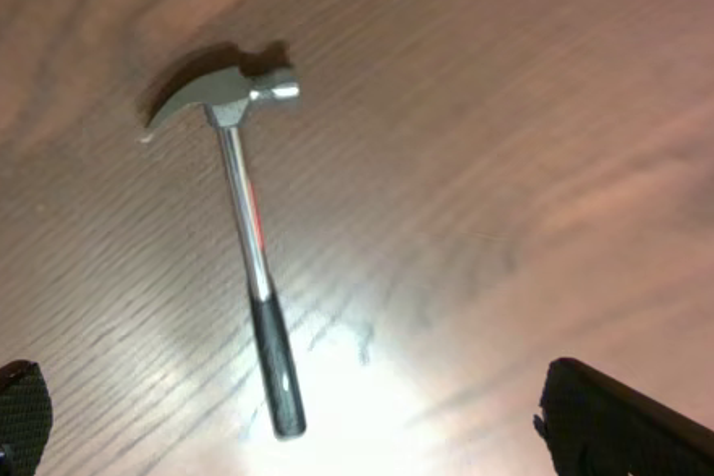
Prompt: Need the vertical delta between the gripper's pointing axis and the hammer seen at (230, 91) in gripper coordinates. Give it in m. Answer in JSON. Use signs: + is down.
Response: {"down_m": -0.027}

Prompt: Tell me how much farther the gripper must advance to line up with the hammer seen at (230, 91). Give it in m. Answer in JSON.
Response: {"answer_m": 0.137}

Prompt: Is the hammer seen at (230, 91) sitting left or right of the fingertips? Answer in JSON.
Response: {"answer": "left"}

